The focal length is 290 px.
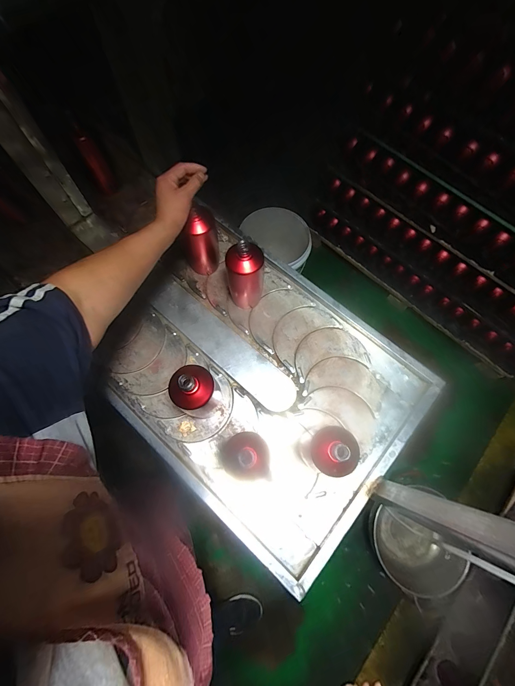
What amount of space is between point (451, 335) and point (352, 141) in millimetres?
939

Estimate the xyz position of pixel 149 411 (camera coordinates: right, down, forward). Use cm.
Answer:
(-24.0, 15.2, 64.6)

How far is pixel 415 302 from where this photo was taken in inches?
54.77

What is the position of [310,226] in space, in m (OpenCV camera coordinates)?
(0.268, -0.586, 1.464)

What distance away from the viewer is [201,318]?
712 mm

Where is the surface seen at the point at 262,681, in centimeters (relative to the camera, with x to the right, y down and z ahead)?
(1.7, 126.4, 108.9)

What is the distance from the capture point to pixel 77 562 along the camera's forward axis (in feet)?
0.69

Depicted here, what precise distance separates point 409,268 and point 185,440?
1.19m

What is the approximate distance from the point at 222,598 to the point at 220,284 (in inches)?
44.18

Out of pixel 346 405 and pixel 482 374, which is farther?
pixel 482 374

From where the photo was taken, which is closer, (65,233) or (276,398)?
(276,398)

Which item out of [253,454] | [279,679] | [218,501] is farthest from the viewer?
[279,679]

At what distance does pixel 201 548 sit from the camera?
45.27 inches

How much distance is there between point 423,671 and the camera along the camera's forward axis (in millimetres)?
979

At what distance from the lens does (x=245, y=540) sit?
573 millimetres

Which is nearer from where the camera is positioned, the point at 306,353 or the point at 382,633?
the point at 306,353

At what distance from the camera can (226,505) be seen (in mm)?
595

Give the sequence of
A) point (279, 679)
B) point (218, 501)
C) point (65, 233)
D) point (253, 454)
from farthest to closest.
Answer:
point (279, 679)
point (65, 233)
point (218, 501)
point (253, 454)

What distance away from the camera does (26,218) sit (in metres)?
0.72

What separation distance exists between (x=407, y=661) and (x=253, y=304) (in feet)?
4.43

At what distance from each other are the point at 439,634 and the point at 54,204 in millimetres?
1794

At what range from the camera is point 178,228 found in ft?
1.64

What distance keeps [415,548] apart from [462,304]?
0.97 meters
